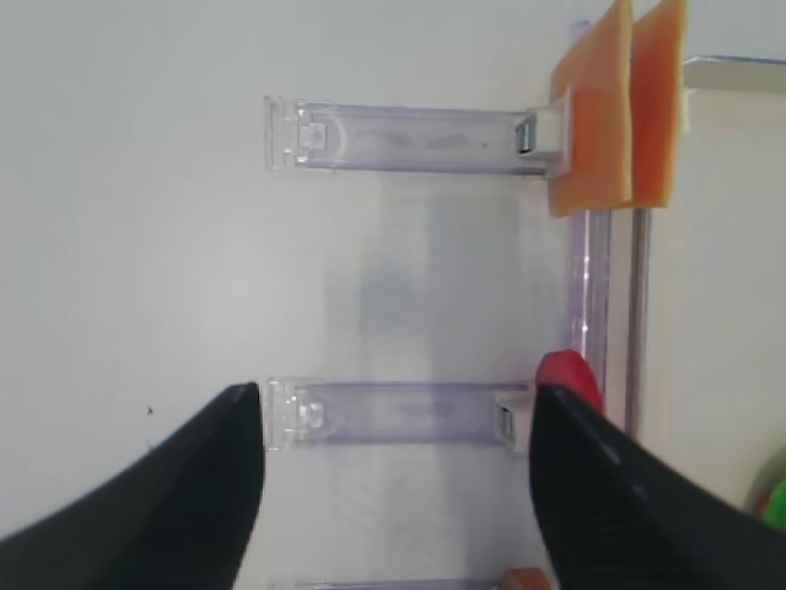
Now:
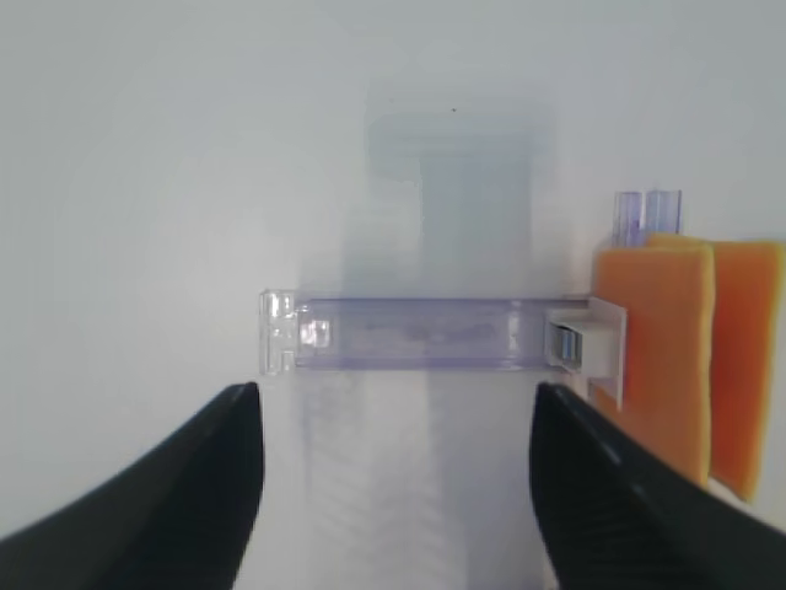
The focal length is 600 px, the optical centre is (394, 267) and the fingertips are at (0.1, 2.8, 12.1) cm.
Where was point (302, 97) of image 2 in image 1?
out of view
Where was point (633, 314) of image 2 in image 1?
[575, 89]
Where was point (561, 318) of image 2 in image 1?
[523, 119]
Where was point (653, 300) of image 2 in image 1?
[590, 68]
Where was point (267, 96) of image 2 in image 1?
out of view
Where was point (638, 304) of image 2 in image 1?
[578, 78]
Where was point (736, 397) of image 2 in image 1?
[653, 126]
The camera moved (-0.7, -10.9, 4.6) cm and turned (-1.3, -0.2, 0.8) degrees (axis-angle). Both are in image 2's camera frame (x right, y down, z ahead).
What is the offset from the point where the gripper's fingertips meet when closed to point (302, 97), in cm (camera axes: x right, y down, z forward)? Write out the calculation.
Same point in image 1: out of view, so can't triangulate
Depth ~ 27.1 cm
Right of the camera = (x - centre x) * depth / focal length = (302 - 394) * 27.1 / 600 = -4.2 cm
Down from the camera = (y - centre y) * depth / focal length = (97 - 267) * 27.1 / 600 = -7.7 cm
Offset = (right, down, depth) - fingertips = (-4.2, -7.7, 27.1) - (0.1, 2.8, 12.1) = (-4.3, -10.5, 15.0) cm
Between the fingers? no
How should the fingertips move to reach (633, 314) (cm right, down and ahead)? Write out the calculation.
Same point in image 1: (575, 89)
Lens distortion: small
Without the rotation = (575, 89) rotated by (1.3, 0.2, -0.8) degrees = (576, 71)
Shift in y = 71 - 314 = -243 px
Pixels from centre = 71 - 267 = -196 px
Depth = (focal length * move down - pixels from centre * move ahead) / shift = (600 * (-10.9) - (-196) * 4.6) / (-243) = (-6540 - (-901.6)) / (-243) = -5638.4 / (-243) = 23.2 cm
Right of the camera = (x - centre x) * depth / focal length = (633 - 394) * 23.2 / 600 = 9.2 cm
Down from the camera = (y - centre y) * depth / focal length = (314 - 267) * 23.2 / 600 = 1.8 cm
Offset = (right, down, depth) - fingertips = (9.2, 1.8, 23.2) - (0.1, 2.8, 12.1) = (9.1, -1.0, 11.1) cm
Between the fingers? no
